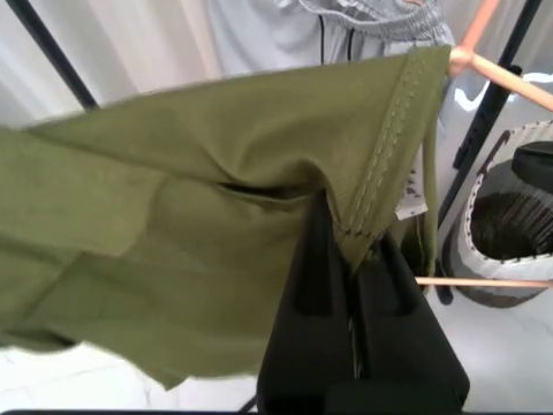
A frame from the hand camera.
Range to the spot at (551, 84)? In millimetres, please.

I'd say 1650 millimetres.

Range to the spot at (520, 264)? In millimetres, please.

I'd say 757 millimetres.

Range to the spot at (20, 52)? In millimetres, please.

I'd say 1216 millimetres.

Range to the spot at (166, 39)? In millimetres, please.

I'd say 1259 millimetres.

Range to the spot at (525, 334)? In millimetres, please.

I'd say 1102 millimetres.

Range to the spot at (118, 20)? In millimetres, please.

I'd say 1190 millimetres.

